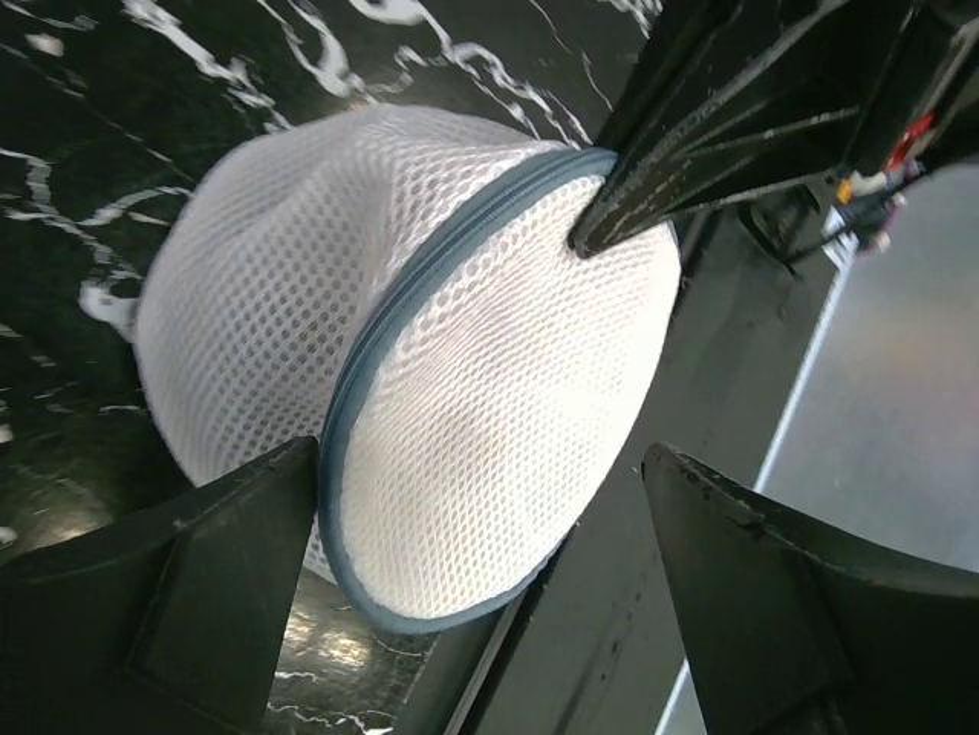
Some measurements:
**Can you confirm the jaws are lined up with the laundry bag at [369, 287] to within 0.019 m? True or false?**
False.

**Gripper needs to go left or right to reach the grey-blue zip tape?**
Right.

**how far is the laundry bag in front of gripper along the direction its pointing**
Around 0.025 m.

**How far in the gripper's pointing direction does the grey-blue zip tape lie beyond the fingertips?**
Around 0.046 m.

